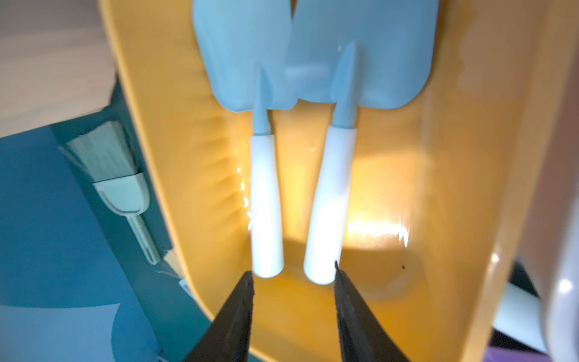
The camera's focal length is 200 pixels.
**Estimate depth: the yellow tub at (470, 163). In cm, please. Tell me briefly.**
Approximately 7.9 cm.

**Out of the spot at (72, 217) and the spot at (350, 53), which is closer in? Tell me briefly.**
The spot at (350, 53), by the look of it.

**Identify the one closer to the camera: the spot at (460, 249) or the spot at (158, 158). Tell me briefly.**
the spot at (460, 249)

**which is deeper the spot at (136, 54) or the spot at (295, 118)
Tell me briefly.**
The farther one is the spot at (295, 118).

**How far into the scene is the spot at (494, 346), counting from the camera? In cm, please. Tell me briefly.**
Somewhere near 11.7 cm.

